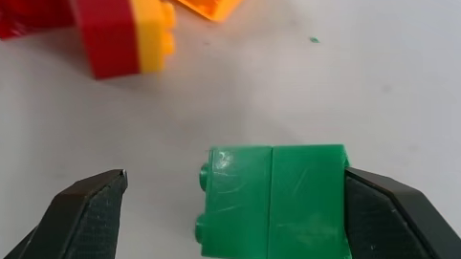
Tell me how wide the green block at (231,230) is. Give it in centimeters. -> ~1.8 centimeters
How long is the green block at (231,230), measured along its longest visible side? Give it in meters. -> ~0.032 meters
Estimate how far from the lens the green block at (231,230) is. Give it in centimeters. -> ~10.4 centimeters
